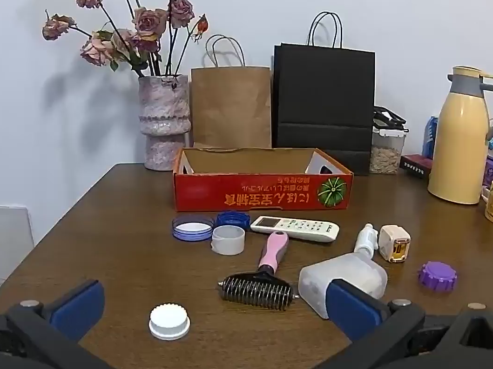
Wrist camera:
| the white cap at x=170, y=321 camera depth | 31.3cm |
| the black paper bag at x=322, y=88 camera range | 78.9cm |
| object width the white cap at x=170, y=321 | 3.9cm |
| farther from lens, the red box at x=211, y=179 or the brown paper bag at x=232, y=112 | the brown paper bag |
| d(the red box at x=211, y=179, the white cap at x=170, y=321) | 31.3cm |
